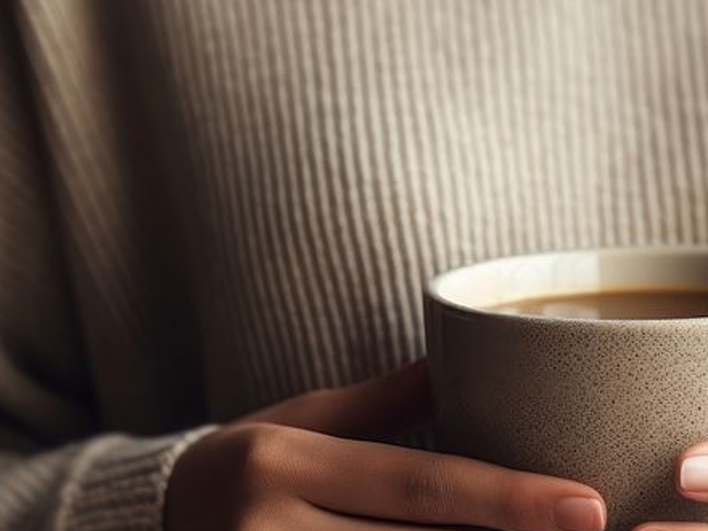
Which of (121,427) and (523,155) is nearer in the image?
(523,155)

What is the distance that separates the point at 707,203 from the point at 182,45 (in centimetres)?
27

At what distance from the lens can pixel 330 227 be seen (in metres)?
0.66

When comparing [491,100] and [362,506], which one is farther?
[491,100]

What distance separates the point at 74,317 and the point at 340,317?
0.77 ft

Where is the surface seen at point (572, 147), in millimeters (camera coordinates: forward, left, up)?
(670, -105, 57)

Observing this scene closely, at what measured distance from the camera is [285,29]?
70 centimetres

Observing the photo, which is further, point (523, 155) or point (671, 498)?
point (523, 155)

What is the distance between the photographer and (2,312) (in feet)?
2.65

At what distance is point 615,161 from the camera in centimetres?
67

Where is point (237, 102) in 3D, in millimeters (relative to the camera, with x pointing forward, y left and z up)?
(691, 57, 80)

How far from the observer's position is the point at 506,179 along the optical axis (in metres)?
0.66

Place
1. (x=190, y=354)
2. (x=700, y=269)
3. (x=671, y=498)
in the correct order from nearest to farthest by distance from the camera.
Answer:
(x=671, y=498)
(x=700, y=269)
(x=190, y=354)

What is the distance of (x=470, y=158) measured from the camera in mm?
663

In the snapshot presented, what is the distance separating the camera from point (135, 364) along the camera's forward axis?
0.78m

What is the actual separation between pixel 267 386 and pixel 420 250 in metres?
0.10

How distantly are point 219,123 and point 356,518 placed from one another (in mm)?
254

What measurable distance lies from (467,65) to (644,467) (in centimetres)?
30

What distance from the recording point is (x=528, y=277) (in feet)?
1.71

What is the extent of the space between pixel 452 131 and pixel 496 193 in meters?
0.04

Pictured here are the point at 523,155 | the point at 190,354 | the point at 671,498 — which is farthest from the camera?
the point at 190,354

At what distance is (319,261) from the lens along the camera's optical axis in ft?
2.16

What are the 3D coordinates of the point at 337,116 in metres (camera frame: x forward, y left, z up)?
(0.67, 0.01, 0.07)
